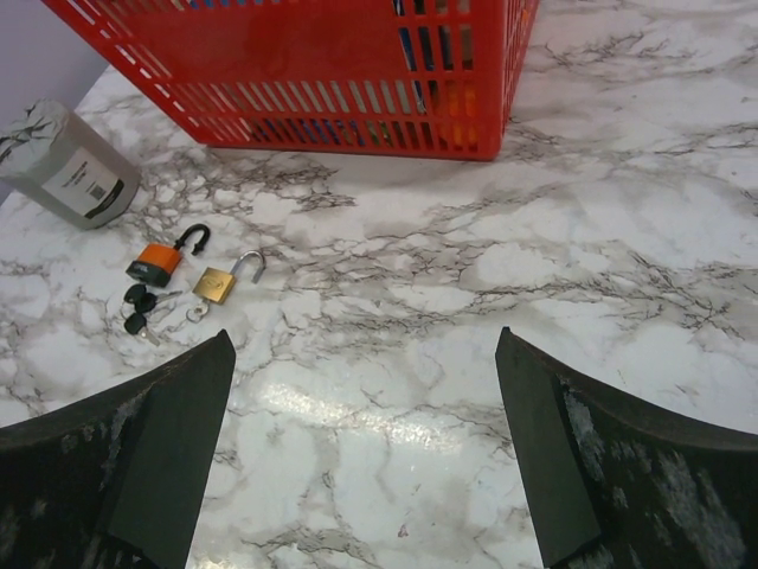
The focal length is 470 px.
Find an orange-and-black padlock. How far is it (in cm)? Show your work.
Position in the image: (154, 267)
Edges: (140, 280), (200, 224)
Apparent size = sqrt((200 - 140)**2 + (280 - 224)**2) = 82 px
Actual size ~ 8.7 cm
Depth = focal length * actual size / apparent size = 470 * 8.7 / 82 = 49.9 cm
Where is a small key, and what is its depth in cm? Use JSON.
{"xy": [135, 325], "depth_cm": 47.9}
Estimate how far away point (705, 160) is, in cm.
39.5
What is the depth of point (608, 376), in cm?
33.7
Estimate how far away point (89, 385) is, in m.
0.46
